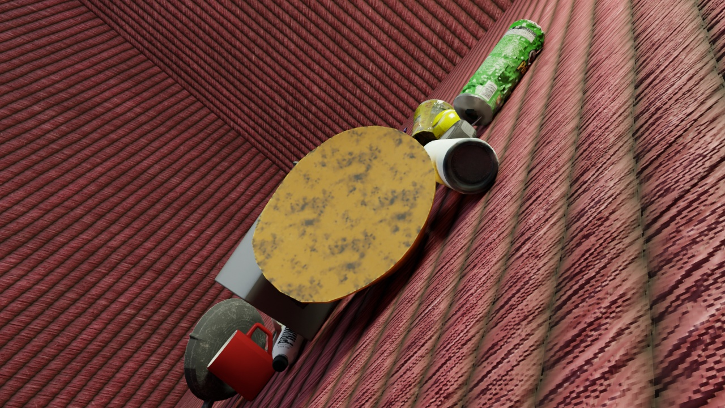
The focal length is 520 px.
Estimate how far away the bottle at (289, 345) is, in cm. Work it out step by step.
Edge pixels: (290, 329), (276, 371)
Actual size across the line of sight ≈ 7.3 cm
Size in the image = √((290 - 276)² + (371 - 329)²) = 44 px
Distance from the camera = focal length × actual size / size in the image = 520 × 7.3 / 44 = 86.3 cm
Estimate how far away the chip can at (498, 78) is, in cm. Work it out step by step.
Edge pixels: (537, 23), (465, 120)
Actual size across the line of sight ≈ 21.1 cm
Size in the image = √((537 - 465)² + (120 - 23)²) = 121 px
Distance from the camera = focal length × actual size / size in the image = 520 × 21.1 / 121 = 90.7 cm
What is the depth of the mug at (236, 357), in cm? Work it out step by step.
Edge pixels: (270, 330), (227, 385)
Actual size across the line of sight ≈ 12.5 cm
Size in the image = √((270 - 227)² + (385 - 330)²) = 70 px
Distance from the camera = focal length × actual size / size in the image = 520 × 12.5 / 70 = 92.9 cm
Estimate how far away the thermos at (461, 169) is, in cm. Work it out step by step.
Edge pixels: (433, 165), (499, 165)
Actual size across the line of sight ≈ 8.9 cm
Size in the image = 499 - 433 = 66 px
Distance from the camera = focal length × actual size / size in the image = 520 × 8.9 / 66 = 70.1 cm
